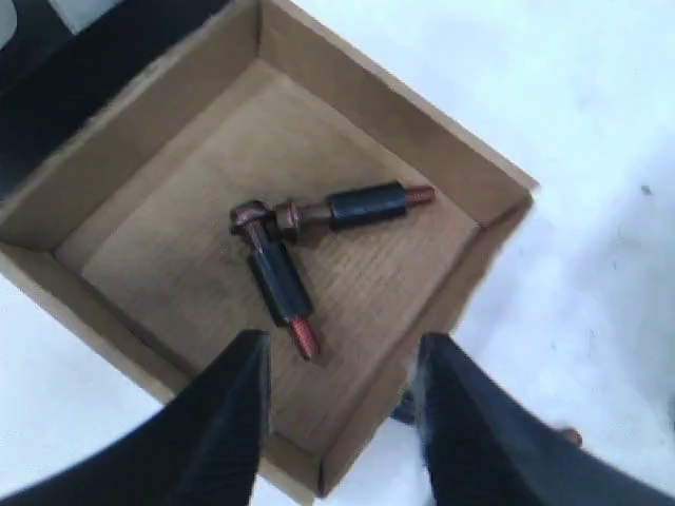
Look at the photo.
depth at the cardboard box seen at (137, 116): 222 mm
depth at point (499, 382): 235 mm
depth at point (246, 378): 93 mm
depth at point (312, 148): 255 mm
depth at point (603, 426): 234 mm
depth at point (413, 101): 223 mm
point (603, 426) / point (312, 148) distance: 184 mm
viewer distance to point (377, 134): 255 mm
